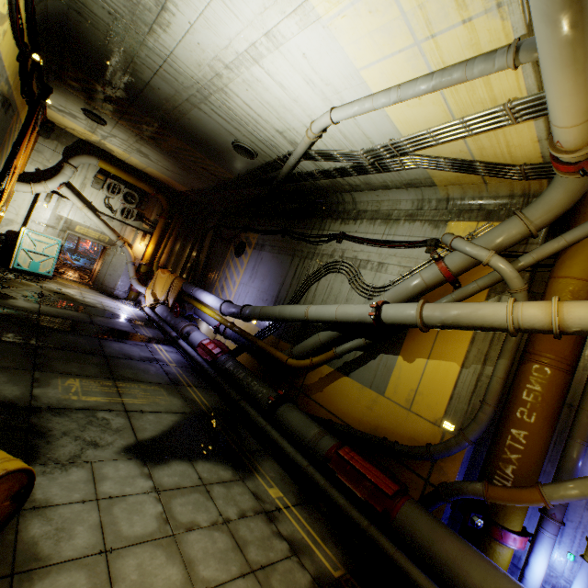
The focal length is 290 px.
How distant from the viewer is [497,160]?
18.4 feet

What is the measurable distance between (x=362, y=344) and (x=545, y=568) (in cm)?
453

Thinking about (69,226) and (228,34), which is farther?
(69,226)

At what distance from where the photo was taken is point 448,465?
5.63m

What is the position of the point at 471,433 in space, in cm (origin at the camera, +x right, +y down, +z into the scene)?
(321, 252, 532)

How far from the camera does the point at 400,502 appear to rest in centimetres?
500

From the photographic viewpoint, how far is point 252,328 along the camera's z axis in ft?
37.2

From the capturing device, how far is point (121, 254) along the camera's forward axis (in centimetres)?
1688

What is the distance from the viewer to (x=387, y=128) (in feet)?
19.3

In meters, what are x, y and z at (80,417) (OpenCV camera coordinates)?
(-3.73, 2.16, 5.13)

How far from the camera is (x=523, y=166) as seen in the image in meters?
5.38

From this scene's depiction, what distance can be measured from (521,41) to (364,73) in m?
2.16

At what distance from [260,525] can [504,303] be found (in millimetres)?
5120

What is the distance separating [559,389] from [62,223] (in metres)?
19.9

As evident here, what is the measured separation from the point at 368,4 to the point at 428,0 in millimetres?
744

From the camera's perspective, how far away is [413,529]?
4.65 meters

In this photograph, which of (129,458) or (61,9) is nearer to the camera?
(129,458)

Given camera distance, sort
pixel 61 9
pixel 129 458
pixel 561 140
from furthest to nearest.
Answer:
pixel 61 9 > pixel 129 458 > pixel 561 140

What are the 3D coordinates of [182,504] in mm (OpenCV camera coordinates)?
(-1565, 2956, 4121)

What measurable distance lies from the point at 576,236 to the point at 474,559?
210 inches

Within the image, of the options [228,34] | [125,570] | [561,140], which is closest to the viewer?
[125,570]

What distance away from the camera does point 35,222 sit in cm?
1412

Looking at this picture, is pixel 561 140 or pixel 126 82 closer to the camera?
pixel 561 140
